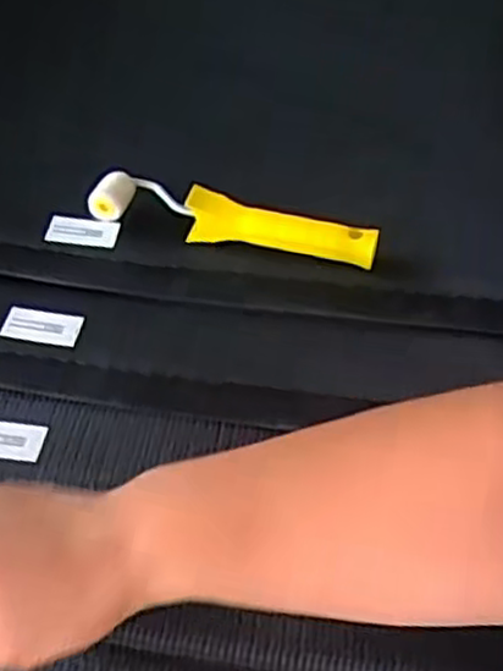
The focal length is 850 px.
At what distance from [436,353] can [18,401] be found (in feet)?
0.866

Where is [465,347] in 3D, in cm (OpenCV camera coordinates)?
(13.5, 0.7, 54.3)

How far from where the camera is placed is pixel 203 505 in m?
0.379

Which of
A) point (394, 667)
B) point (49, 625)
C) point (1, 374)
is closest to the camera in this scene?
point (49, 625)

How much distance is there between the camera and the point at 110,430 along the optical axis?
20.33 inches

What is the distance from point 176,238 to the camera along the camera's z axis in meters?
0.606

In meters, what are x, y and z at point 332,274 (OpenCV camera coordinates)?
(0.055, -0.042, 0.589)

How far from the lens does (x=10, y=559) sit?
0.361m

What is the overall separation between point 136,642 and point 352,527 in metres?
0.145

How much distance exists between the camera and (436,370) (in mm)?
535

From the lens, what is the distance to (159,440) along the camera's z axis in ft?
1.691

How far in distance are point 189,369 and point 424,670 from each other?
8.72 inches

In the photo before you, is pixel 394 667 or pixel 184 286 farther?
pixel 184 286

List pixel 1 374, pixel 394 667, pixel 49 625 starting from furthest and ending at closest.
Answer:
pixel 1 374
pixel 394 667
pixel 49 625

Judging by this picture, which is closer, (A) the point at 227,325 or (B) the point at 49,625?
(B) the point at 49,625

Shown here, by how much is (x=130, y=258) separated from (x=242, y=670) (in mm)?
291

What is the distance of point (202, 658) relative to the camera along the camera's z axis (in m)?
0.442

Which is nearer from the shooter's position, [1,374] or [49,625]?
[49,625]

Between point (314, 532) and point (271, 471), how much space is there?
3.5 cm

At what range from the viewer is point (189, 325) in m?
0.564

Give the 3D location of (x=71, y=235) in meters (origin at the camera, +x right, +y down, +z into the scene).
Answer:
(-0.131, -0.073, 0.613)

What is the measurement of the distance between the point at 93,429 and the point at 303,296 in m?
0.167

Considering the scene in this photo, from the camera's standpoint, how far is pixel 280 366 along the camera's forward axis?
1.768 feet
